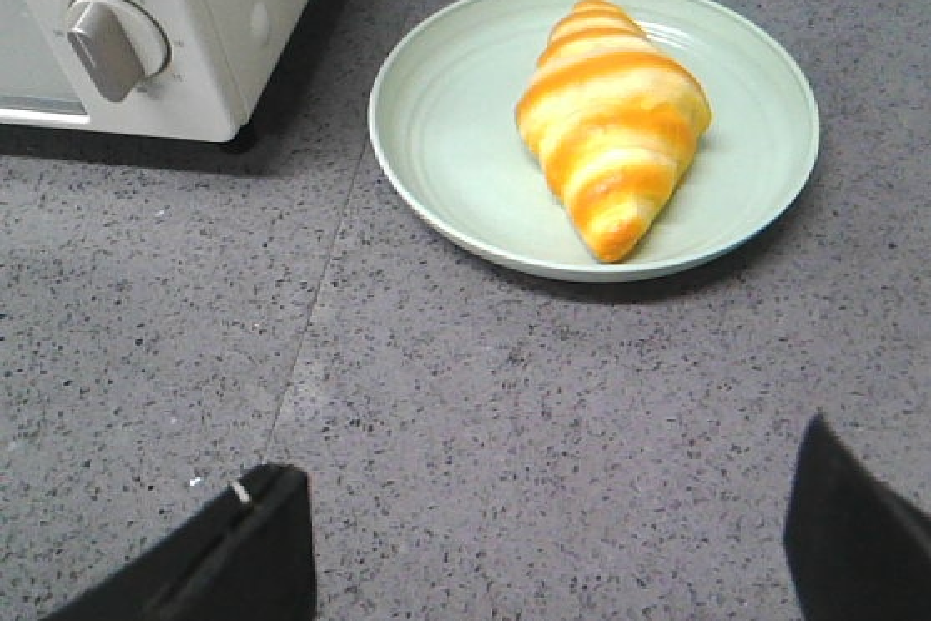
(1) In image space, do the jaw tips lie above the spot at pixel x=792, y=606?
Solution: Yes.
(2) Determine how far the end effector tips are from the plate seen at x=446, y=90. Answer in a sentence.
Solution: From the end effector fingertips to the plate it is 31.5 cm.
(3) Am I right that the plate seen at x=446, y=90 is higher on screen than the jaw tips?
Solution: Yes.
